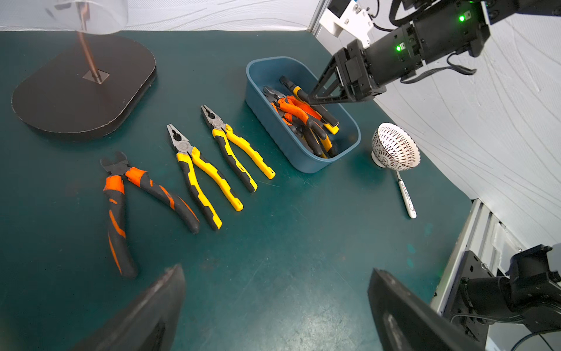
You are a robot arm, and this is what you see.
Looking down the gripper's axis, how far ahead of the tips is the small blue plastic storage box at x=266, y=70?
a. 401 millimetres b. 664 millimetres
a.
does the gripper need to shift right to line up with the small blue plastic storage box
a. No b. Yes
a.
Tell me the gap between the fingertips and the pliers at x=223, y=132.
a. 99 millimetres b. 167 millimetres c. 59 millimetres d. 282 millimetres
d.
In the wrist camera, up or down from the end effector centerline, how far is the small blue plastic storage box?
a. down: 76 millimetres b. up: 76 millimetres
b.
